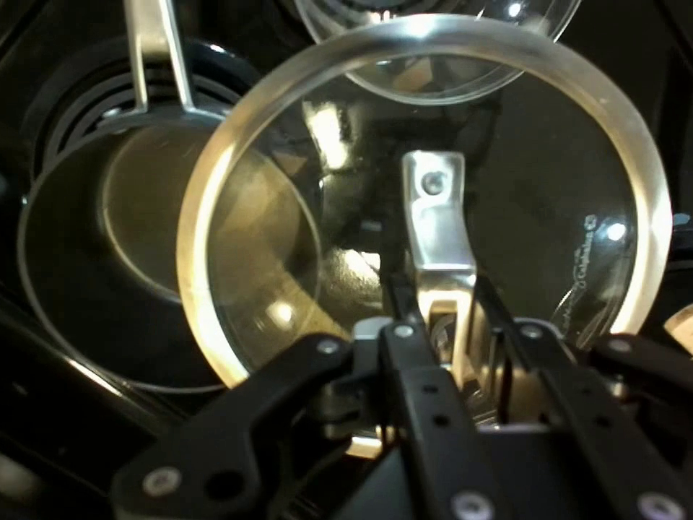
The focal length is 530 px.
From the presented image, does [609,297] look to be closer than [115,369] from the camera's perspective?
Yes

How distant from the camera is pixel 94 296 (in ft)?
1.213

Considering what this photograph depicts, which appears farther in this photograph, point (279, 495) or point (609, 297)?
point (609, 297)

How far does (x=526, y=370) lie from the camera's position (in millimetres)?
119

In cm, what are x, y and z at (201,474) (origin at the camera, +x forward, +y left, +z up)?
(8.3, 2.3, -3.4)

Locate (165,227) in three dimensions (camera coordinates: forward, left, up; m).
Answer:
(0.414, 0.142, 0.026)

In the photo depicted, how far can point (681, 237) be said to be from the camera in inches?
18.35

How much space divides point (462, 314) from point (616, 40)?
34.9cm

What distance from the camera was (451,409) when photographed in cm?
9.3

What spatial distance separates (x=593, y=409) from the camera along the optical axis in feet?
0.306

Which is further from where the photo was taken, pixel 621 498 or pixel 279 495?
pixel 279 495

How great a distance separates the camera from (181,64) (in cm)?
28.9

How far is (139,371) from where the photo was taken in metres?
0.383

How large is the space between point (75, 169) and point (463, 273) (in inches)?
10.45

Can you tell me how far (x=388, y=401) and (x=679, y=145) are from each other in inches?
17.49

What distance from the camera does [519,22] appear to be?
1.247ft

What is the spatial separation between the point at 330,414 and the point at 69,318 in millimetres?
281

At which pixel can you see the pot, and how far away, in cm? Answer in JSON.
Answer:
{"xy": [89, 310], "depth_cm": 36.1}
